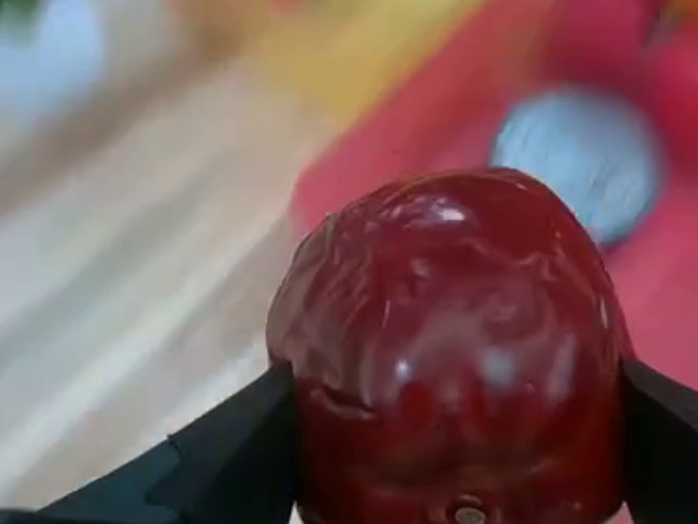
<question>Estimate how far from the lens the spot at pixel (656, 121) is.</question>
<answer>12.2 inches</answer>
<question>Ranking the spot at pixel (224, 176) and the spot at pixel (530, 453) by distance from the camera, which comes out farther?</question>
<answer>the spot at pixel (224, 176)</answer>
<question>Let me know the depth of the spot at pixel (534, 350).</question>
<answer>3.3 inches</answer>
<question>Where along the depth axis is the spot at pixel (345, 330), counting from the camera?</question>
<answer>3.7 inches</answer>
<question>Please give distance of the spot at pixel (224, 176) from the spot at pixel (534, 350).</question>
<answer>9.7 inches</answer>
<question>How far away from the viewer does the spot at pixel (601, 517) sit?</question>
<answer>3.5 inches</answer>
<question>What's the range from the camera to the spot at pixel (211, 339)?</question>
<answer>10.6 inches</answer>
